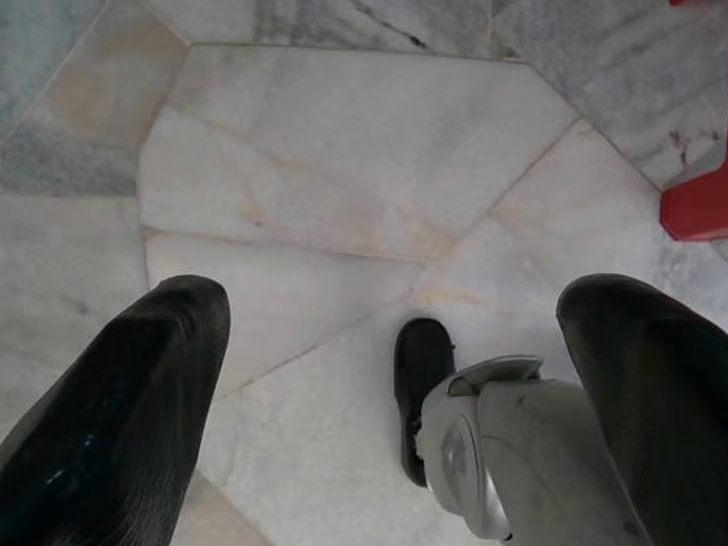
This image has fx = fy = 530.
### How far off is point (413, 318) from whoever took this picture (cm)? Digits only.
63.8

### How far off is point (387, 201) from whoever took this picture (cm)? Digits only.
63.9

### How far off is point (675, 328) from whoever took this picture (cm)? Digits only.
7.4

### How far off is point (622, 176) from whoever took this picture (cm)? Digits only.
64.1

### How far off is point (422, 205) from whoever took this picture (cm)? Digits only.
63.9

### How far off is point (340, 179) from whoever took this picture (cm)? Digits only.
64.0

